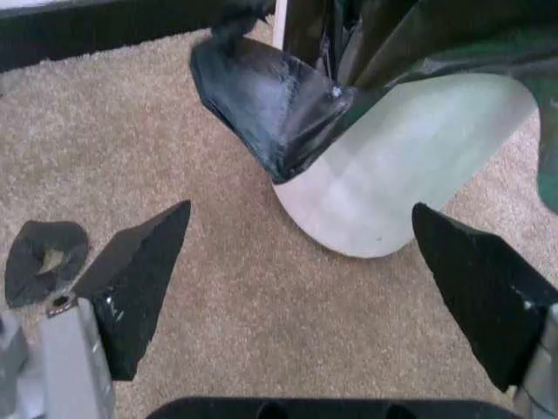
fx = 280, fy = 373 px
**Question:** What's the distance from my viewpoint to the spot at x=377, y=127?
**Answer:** 19.4 cm

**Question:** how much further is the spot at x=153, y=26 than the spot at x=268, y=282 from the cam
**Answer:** 11.5 cm

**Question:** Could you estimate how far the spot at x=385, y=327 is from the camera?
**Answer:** 28.3 cm

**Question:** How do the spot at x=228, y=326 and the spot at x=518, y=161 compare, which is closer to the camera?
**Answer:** the spot at x=228, y=326

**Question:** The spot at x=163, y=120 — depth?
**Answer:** 34.6 cm

